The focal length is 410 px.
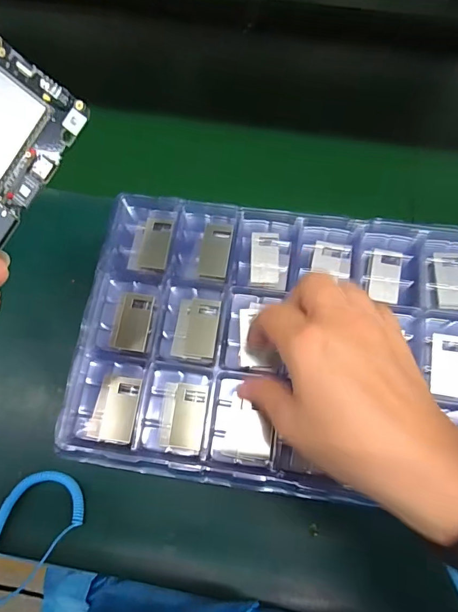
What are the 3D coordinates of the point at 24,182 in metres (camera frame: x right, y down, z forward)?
(-0.088, -0.053, 0.179)

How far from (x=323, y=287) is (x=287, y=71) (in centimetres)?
57.4

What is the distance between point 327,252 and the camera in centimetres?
32.7

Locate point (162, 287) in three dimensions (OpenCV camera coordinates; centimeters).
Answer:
(-5.0, -1.3, 30.9)

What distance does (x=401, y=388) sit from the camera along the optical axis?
0.19m

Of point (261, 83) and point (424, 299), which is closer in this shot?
point (424, 299)

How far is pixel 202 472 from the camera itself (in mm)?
262

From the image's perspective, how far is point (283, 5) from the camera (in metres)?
0.61

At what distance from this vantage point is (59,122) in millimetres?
177

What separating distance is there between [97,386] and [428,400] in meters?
0.21

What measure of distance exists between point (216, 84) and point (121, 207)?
43.3cm

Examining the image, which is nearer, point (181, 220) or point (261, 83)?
point (181, 220)

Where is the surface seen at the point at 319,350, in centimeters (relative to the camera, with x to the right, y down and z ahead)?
(4.3, 2.2, 19.6)

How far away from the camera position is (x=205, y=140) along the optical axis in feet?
2.30

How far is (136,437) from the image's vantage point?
0.27 meters

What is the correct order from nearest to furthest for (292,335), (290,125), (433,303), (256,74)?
(292,335), (433,303), (256,74), (290,125)

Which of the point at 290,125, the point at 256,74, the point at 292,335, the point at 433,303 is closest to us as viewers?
the point at 292,335

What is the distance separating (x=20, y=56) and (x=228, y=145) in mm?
554

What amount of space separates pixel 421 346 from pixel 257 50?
0.54 metres

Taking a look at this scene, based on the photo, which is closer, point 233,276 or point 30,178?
point 30,178

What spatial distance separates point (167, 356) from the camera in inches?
11.51

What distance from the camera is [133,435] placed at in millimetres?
270

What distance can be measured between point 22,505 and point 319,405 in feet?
1.01
